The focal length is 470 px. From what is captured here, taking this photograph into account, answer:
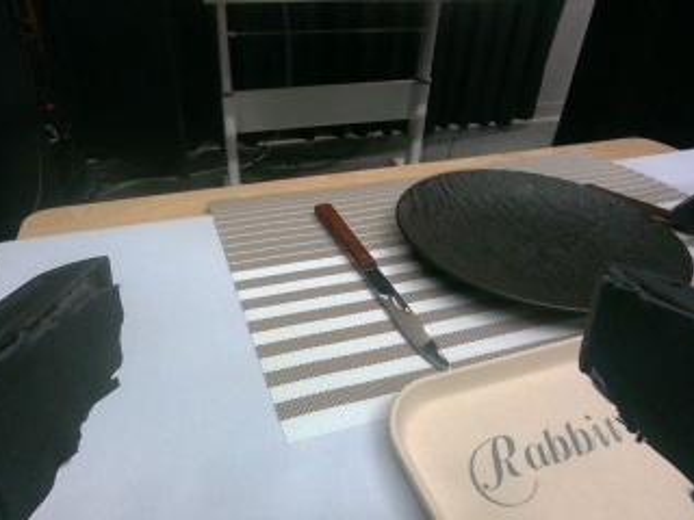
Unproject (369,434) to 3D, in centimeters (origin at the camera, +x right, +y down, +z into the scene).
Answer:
(1.1, 8.6, 23.4)

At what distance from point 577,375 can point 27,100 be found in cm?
139.4

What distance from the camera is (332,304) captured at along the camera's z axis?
31.5 centimetres

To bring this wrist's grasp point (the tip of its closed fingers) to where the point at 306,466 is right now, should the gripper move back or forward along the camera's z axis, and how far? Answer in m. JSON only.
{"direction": "forward", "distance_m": 0.102}

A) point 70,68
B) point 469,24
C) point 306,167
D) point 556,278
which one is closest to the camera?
point 556,278

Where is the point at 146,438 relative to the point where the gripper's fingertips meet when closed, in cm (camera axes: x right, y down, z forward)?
(-9.7, 8.0, 10.7)

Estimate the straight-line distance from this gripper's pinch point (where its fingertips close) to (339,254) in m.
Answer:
0.251

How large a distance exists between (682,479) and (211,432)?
0.218 metres

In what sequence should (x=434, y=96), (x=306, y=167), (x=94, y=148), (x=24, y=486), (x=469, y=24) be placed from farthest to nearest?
(x=434, y=96) > (x=469, y=24) > (x=306, y=167) > (x=94, y=148) > (x=24, y=486)

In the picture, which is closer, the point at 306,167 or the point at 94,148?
the point at 94,148

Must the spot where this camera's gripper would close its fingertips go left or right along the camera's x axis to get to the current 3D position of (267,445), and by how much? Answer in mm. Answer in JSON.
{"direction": "left", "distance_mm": 38}

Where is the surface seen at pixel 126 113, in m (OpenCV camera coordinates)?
(-0.780, -0.519, 1.605)

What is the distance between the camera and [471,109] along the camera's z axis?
98.81 inches

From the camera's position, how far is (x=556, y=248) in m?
0.376

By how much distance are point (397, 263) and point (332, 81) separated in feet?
5.945

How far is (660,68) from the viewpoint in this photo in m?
1.358

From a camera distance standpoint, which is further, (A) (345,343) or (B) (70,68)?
(B) (70,68)

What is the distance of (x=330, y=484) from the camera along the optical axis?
0.210 meters

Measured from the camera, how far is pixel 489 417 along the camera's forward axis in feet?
0.803

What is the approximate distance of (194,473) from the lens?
0.683 feet

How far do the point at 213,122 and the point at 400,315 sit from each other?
6.455ft

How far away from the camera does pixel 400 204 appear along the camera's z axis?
39.0 centimetres

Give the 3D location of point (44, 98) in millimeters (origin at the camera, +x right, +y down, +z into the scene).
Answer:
(-1077, -577, 1583)

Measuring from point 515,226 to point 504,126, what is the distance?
247.4 centimetres

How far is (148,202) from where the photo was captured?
1.514ft

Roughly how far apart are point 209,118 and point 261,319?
76.09 inches

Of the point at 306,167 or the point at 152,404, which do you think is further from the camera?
the point at 306,167
